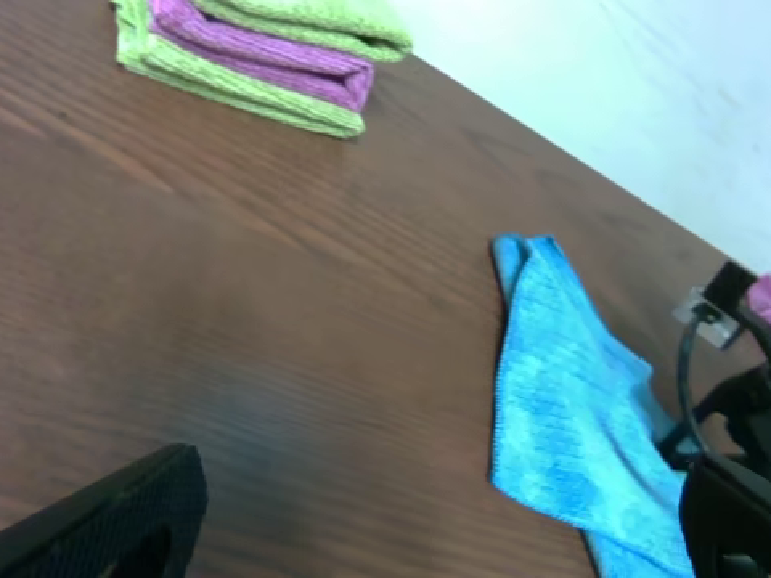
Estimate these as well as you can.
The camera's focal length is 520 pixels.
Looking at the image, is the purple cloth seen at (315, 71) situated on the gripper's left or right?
left
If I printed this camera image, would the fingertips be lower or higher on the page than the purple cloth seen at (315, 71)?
lower
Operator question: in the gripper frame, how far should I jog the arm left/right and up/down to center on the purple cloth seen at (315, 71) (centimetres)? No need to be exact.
8 left, 5 up
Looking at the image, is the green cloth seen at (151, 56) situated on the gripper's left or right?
left
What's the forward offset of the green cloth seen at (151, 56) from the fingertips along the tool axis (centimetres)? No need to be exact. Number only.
25
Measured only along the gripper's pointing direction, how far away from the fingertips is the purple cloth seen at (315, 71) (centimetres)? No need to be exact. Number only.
30
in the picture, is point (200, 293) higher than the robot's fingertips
yes
